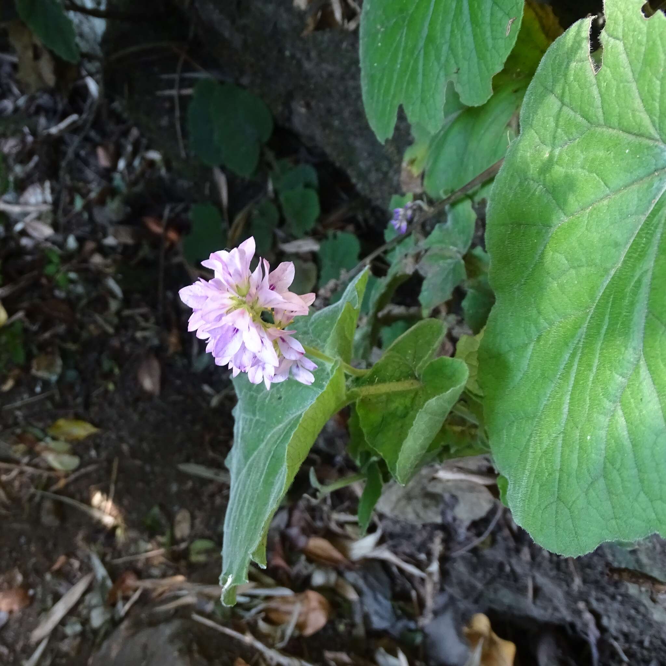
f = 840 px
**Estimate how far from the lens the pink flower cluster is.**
33.0 cm

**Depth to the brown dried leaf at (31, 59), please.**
77.5 cm

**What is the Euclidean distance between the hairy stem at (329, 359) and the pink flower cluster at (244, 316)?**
6.2 cm

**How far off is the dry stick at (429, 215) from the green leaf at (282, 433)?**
17.6 cm

